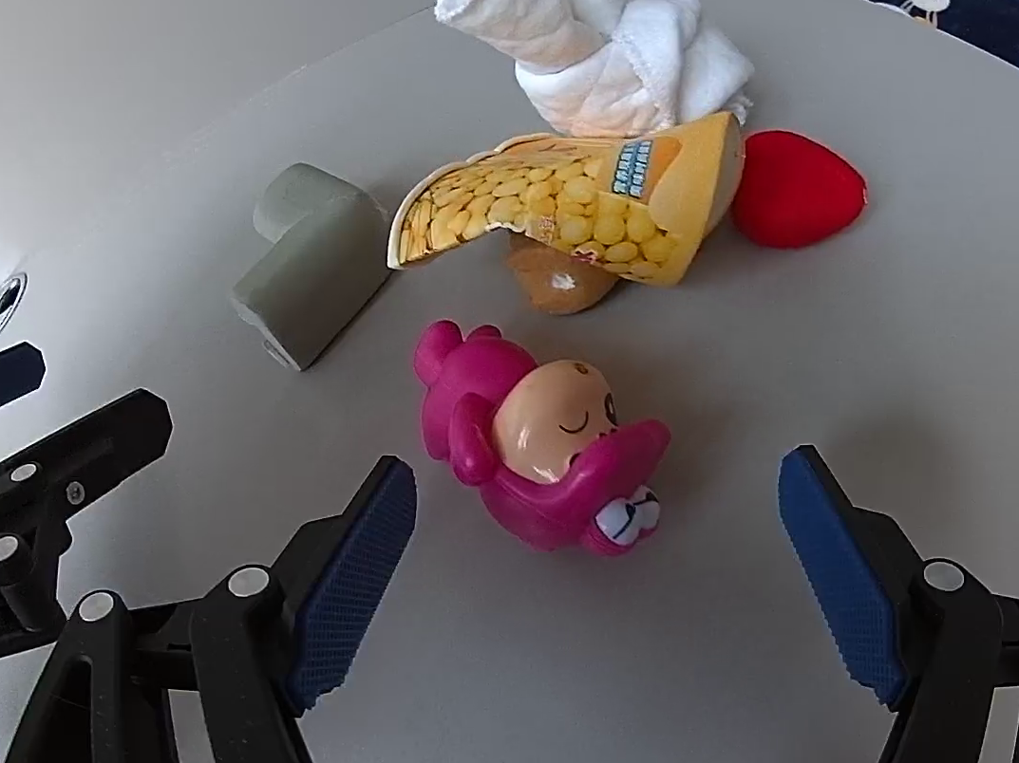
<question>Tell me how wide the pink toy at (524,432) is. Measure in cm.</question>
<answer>~3.6 cm</answer>
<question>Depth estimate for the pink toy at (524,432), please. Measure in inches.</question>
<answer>~4.4 in</answer>
